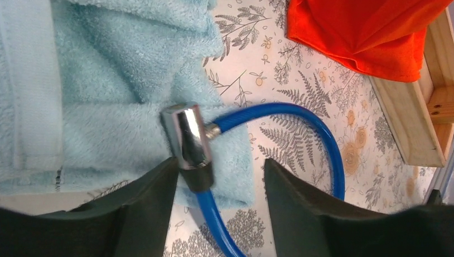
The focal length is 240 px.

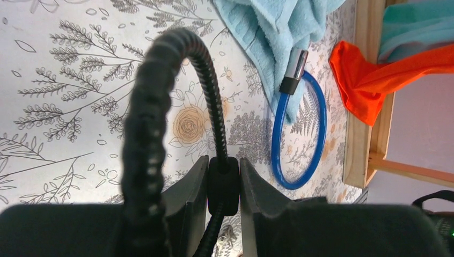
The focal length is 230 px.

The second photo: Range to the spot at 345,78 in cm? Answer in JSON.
{"result_cm": 48.0}
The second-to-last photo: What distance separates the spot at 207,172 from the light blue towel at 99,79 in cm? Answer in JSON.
{"result_cm": 9.0}
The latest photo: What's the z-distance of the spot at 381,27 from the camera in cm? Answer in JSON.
{"result_cm": 47.2}
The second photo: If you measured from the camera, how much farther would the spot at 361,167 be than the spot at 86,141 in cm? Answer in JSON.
{"result_cm": 40.2}
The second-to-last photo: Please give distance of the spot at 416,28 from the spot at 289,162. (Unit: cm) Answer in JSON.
{"result_cm": 18.7}
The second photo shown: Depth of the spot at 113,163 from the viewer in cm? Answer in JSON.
{"result_cm": 18.9}
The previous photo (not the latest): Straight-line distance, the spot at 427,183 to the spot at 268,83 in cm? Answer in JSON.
{"result_cm": 48.9}
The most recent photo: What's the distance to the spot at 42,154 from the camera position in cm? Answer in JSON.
{"result_cm": 15.5}
